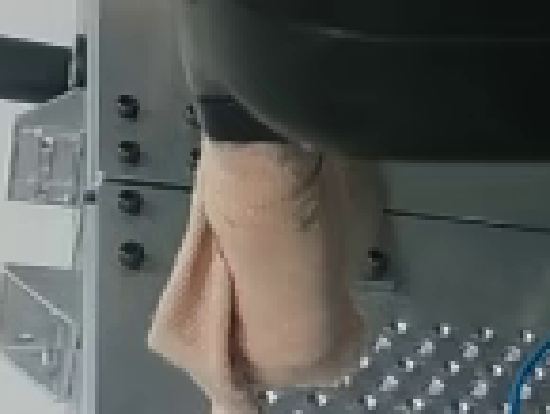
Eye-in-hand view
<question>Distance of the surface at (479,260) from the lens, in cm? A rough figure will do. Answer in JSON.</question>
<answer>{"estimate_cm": 52}</answer>
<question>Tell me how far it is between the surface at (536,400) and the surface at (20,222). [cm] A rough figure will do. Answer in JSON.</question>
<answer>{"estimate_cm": 22}</answer>
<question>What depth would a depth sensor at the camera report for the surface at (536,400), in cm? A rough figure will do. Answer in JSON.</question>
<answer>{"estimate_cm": 47}</answer>
